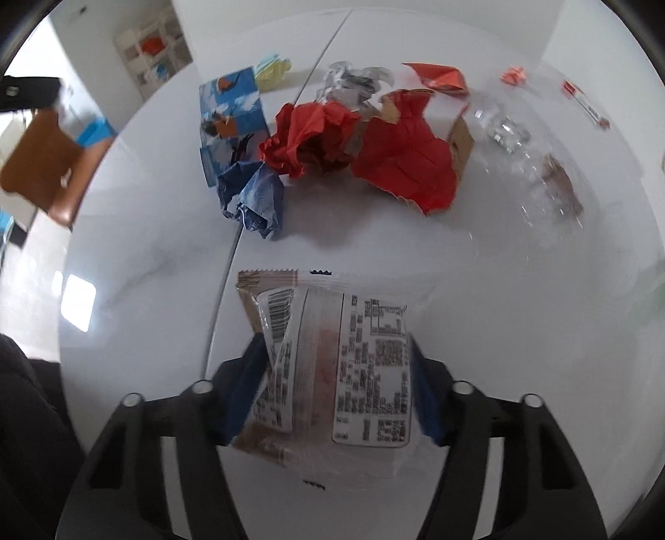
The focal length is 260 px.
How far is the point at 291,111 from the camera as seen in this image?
0.426ft

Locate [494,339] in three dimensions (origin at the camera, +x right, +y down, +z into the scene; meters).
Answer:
(0.099, 0.041, 0.129)

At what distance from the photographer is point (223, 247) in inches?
5.91

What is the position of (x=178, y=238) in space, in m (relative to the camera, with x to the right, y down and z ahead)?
(-0.105, -0.023, 0.153)

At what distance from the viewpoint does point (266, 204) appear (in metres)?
0.128

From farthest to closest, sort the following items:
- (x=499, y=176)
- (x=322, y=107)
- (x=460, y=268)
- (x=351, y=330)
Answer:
(x=499, y=176) → (x=460, y=268) → (x=322, y=107) → (x=351, y=330)

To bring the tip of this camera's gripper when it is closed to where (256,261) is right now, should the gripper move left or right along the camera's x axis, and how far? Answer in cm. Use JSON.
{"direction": "left", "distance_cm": 4.5}

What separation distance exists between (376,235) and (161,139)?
235mm

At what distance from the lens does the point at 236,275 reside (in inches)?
5.68

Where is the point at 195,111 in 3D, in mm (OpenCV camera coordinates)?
(-145, -171, 205)

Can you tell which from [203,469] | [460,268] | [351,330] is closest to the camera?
[203,469]

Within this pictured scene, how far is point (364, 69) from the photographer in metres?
0.140

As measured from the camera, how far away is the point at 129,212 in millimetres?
164

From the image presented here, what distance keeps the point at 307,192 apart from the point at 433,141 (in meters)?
0.086

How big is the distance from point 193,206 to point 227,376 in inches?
5.26

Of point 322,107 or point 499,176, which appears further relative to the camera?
point 499,176

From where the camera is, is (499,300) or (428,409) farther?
(499,300)

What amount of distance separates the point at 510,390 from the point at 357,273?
0.124 meters

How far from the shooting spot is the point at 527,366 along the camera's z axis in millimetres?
122

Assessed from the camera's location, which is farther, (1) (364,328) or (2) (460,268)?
(2) (460,268)

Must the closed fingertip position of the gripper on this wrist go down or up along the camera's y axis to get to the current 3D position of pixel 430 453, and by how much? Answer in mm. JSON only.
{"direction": "down", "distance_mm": 65}

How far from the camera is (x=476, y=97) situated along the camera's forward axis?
0.690ft

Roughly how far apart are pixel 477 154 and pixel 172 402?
0.838 ft

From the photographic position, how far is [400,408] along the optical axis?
85mm

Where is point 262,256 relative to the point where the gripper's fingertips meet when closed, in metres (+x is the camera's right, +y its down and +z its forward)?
(-0.042, -0.046, 0.018)

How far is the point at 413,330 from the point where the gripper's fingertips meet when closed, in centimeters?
4.4

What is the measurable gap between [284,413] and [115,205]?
231 mm
